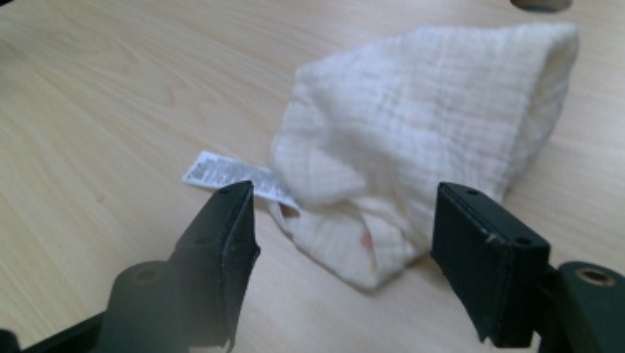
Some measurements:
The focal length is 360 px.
* **cloth pixel:** (425, 128)
* **range point (140, 184) to point (184, 151):** 3.7 cm
